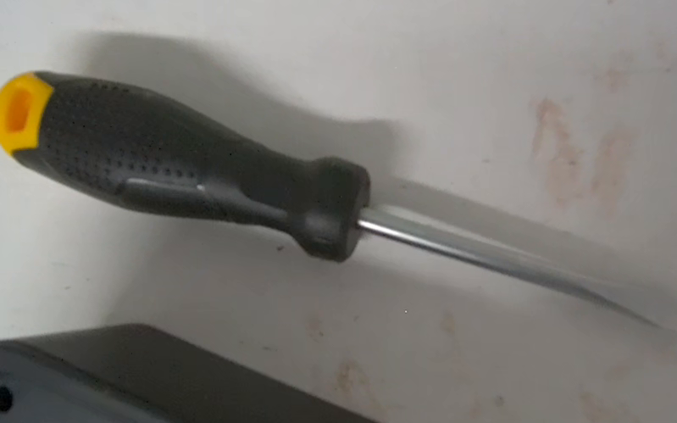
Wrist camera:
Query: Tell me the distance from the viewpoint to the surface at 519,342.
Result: 12.2cm or so.
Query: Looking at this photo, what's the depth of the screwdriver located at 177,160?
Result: About 12.1cm from the camera.
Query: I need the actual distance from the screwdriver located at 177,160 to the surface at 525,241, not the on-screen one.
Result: They're about 7.6cm apart.
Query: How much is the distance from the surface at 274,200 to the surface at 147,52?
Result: Straight line: 5.9cm.
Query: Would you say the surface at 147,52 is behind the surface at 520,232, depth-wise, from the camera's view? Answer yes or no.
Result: yes
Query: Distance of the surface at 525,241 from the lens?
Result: Roughly 12.3cm.
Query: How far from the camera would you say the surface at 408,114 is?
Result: Looks like 13.2cm.
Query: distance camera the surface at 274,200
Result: I'd estimate 11.8cm.
